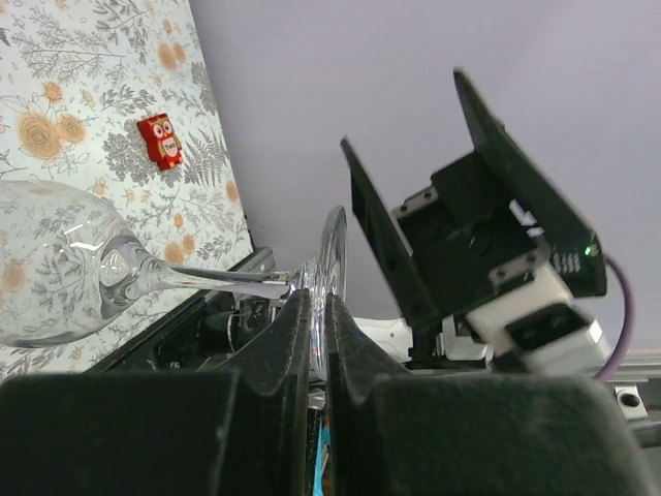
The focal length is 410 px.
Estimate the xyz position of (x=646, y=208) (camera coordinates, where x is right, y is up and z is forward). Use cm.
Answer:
(51.1, 6.9, 63.2)

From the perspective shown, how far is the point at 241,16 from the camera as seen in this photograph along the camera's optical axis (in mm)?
706

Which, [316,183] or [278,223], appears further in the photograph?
[278,223]

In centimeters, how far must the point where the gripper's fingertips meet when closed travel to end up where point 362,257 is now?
66.2

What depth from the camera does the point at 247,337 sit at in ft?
1.839

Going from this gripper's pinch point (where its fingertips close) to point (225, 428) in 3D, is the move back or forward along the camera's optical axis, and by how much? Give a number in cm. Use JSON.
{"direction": "back", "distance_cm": 11.2}

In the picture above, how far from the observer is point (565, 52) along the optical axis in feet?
1.904

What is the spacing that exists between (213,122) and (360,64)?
0.896 ft

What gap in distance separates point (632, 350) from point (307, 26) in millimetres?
813

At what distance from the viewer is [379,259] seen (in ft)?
0.896

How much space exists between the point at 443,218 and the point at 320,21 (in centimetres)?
53.2

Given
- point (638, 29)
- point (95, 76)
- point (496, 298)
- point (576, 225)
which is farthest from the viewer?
point (638, 29)

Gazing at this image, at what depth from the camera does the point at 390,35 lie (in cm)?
64.8

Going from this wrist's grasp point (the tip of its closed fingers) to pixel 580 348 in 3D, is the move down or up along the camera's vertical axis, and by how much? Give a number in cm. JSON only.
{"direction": "down", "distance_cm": 3.4}

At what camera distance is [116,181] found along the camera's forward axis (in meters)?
0.483

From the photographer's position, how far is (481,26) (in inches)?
23.72

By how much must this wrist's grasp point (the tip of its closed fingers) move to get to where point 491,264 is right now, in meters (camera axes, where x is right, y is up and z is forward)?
(0.112, 0.010, 0.116)

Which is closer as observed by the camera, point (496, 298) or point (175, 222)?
point (496, 298)

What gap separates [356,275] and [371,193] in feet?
1.931

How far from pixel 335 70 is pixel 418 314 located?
1.844ft

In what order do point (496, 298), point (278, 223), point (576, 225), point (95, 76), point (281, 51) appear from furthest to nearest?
point (278, 223)
point (281, 51)
point (95, 76)
point (496, 298)
point (576, 225)

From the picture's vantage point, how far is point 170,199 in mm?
575

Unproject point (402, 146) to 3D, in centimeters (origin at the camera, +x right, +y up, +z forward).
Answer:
(13.9, 18.3, 70.3)

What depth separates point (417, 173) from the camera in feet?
2.342

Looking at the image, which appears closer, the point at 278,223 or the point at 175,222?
the point at 175,222

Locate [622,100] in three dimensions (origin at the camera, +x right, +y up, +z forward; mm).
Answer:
(437, 220, 583)

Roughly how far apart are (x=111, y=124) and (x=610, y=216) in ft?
2.462
